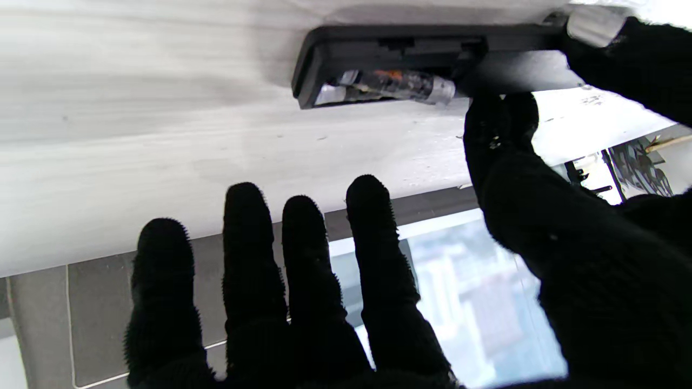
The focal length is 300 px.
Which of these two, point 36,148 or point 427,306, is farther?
point 427,306

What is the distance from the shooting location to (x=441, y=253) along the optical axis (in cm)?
62.0

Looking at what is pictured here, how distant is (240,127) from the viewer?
0.127 m

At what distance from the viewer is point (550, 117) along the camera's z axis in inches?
9.88

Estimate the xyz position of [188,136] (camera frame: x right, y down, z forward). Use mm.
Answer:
(-64, -25, 122)

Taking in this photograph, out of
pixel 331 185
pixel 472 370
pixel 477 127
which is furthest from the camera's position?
pixel 472 370

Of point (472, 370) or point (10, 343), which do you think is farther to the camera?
point (472, 370)

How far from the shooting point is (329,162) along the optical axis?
213 mm

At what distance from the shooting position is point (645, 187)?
1.328 m

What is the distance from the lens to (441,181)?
1.637ft

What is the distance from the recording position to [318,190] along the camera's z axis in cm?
29.7

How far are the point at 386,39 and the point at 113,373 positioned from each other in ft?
1.579

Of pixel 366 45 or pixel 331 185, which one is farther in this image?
pixel 331 185

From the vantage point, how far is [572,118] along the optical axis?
278 mm

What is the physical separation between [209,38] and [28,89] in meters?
0.050

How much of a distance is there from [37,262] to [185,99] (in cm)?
30.8

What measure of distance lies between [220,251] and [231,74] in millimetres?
389

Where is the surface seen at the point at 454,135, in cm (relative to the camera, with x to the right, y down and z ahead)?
(8.8, -4.7, 23.0)

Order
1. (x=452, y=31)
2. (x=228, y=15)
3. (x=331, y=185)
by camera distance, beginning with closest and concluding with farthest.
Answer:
(x=228, y=15)
(x=452, y=31)
(x=331, y=185)

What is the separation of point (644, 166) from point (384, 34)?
6.211 ft

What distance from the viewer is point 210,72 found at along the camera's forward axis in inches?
3.47

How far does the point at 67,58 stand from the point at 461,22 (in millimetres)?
111

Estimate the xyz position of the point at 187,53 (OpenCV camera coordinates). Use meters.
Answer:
(-0.042, -0.038, 0.079)
